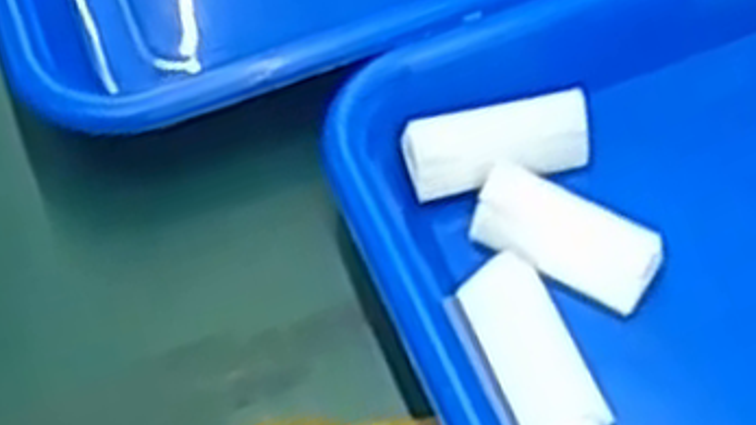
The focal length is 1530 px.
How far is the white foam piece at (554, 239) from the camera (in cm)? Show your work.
Edge pixels: (478, 195), (654, 281)
True size ≈ 4.8 cm
Apparent size = √((654 - 478)² + (281 - 195)²) = 196 px
Distance = focal length × true size / apparent size = 1530 × 4.8 / 196 = 37.5 cm
